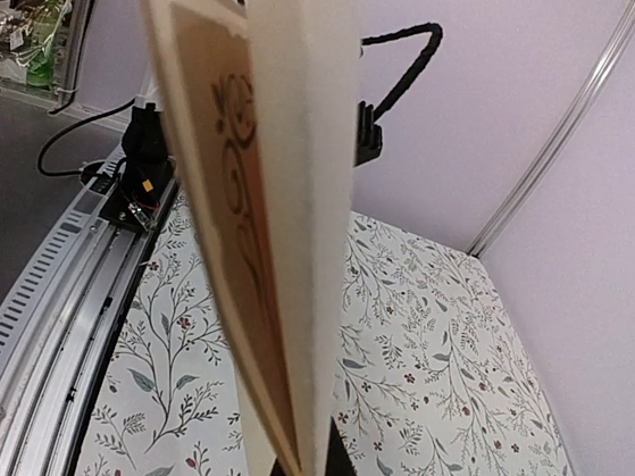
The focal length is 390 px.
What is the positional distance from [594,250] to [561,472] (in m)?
0.412

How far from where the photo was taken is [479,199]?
877 mm

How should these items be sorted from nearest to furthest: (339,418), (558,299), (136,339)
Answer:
(136,339) → (339,418) → (558,299)

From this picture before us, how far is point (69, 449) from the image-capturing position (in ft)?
0.848

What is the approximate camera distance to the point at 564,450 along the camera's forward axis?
507 millimetres

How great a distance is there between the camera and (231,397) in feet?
1.247

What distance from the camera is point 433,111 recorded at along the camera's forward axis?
73.7cm

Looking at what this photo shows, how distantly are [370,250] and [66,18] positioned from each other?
0.766m

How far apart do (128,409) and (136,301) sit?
5.39 inches

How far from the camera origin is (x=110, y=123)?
0.662 metres

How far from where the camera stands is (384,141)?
769mm

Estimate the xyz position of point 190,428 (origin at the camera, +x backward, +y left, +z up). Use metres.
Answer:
(-0.332, 0.122, -0.186)

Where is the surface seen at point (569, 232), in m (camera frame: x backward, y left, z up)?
(-0.695, -0.528, 0.009)

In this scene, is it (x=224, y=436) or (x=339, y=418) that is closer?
(x=224, y=436)

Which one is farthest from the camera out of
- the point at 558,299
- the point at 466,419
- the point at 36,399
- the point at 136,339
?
the point at 558,299

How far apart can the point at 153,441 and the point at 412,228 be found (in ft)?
2.476

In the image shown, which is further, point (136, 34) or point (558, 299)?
point (558, 299)

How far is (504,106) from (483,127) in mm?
69

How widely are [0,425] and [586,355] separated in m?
0.841

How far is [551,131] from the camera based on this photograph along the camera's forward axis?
0.770 metres

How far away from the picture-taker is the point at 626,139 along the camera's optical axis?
1.943 ft

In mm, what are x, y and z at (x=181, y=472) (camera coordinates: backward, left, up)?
(-294, 123, -214)

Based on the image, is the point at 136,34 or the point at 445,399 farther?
the point at 136,34
